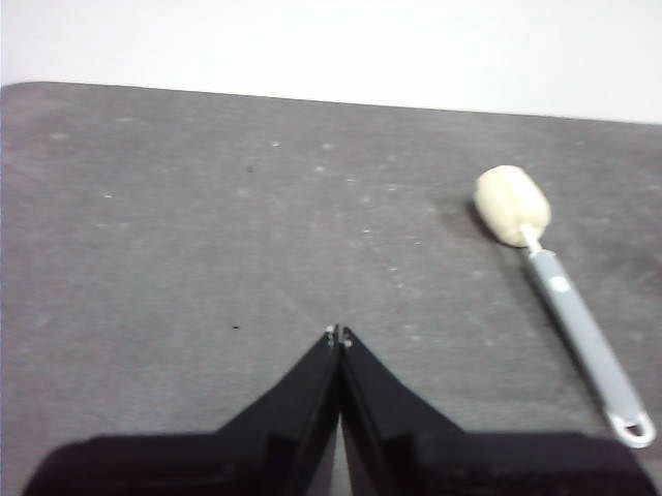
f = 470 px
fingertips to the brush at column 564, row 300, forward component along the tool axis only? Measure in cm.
18.5 centimeters

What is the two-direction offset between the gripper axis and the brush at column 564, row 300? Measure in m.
0.159 meters right, 0.079 meters down

